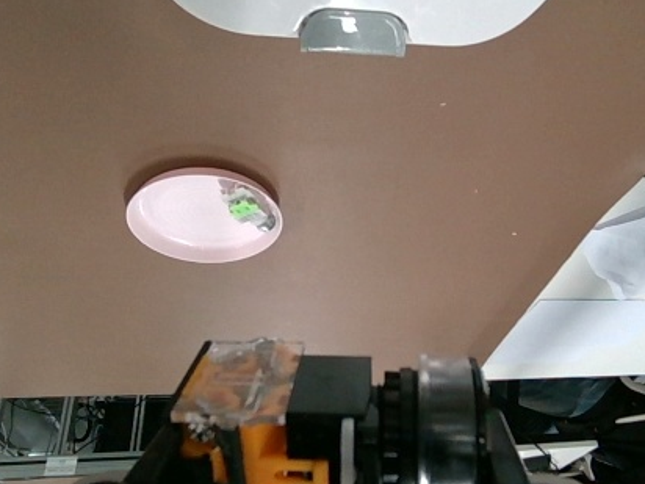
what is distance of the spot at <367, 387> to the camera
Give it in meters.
About 0.131 m

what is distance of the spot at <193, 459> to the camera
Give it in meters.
About 0.140 m

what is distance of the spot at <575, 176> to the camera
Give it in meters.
About 0.715 m

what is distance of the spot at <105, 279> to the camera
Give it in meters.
About 0.867 m

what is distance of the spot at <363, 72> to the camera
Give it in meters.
About 0.572 m

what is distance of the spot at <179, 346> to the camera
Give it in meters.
About 1.070 m

